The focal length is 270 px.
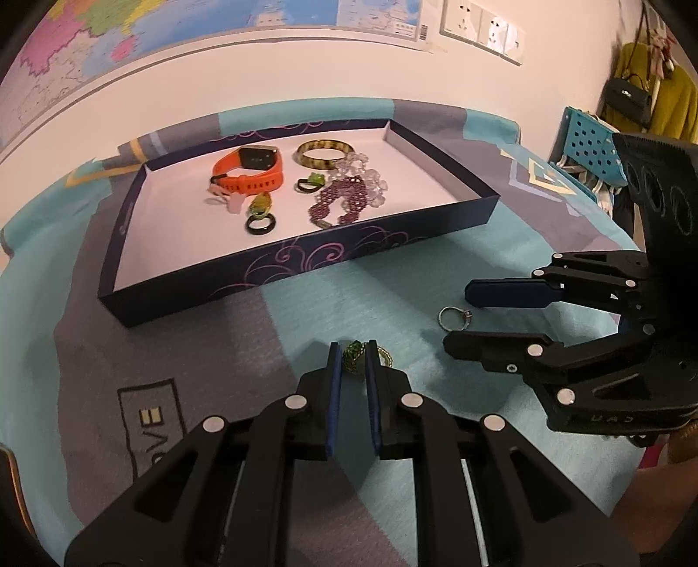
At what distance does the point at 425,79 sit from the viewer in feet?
1.114

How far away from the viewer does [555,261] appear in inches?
5.39

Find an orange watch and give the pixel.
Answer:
(249,172)

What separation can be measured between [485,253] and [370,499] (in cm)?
18.4

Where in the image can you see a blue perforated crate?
(589, 144)

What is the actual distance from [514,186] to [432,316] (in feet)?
0.810

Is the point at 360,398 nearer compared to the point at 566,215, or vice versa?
the point at 360,398

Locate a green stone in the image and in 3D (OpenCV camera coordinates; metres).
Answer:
[352, 358], at (0.001, 0.038, 0.127)

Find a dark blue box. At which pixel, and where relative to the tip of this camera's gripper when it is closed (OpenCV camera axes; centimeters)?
[306,257], offset (-2.6, -4.8, 2.2)

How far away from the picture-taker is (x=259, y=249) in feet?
0.430

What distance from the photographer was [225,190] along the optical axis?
0.199m

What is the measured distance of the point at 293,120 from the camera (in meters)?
0.301

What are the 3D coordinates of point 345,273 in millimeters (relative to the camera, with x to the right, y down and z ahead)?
(-3, -5, 165)

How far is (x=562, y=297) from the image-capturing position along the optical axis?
11.8 cm

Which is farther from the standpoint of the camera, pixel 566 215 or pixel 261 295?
pixel 566 215

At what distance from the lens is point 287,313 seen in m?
0.144

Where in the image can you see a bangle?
[325,154]

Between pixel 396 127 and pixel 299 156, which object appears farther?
pixel 396 127

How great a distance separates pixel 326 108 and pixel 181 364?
1.128 feet

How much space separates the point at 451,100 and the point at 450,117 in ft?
0.120

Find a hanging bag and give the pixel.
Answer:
(633, 100)

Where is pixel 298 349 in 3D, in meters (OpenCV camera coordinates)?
(-0.027, 0.035, 0.131)

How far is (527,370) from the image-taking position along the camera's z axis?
9.1cm
